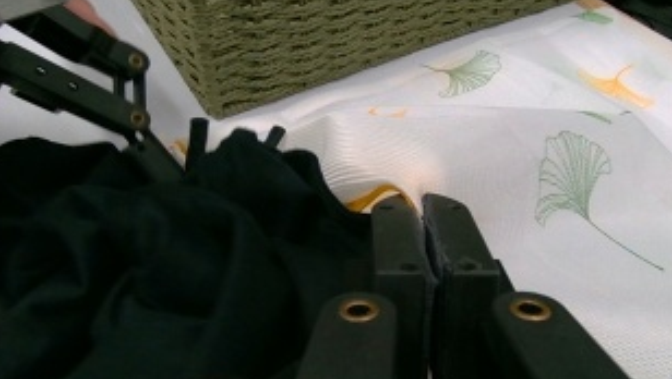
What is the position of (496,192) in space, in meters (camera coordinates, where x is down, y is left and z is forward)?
(0.002, -0.090, 0.259)

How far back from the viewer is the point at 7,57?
0.541 feet

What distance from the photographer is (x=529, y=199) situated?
0.264 meters

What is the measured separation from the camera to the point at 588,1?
424 mm

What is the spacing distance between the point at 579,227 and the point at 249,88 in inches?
8.21

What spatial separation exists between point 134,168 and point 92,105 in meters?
0.029

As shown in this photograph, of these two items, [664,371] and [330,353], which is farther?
[664,371]

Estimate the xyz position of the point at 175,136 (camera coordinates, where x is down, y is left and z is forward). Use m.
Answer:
(-0.030, 0.089, 0.276)

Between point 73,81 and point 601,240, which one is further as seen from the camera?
point 601,240

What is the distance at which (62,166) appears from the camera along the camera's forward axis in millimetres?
207

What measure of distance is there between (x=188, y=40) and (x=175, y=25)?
1.7 cm

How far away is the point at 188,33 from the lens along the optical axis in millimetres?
268

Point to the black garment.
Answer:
(101, 266)

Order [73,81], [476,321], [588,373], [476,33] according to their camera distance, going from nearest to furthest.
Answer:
[588,373]
[476,321]
[73,81]
[476,33]

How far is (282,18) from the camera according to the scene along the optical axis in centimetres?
27.1

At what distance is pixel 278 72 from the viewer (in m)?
0.294

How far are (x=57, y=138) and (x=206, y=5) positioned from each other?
109 millimetres

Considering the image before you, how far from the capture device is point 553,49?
36.8 centimetres

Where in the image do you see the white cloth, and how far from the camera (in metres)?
[614,223], 0.261 metres
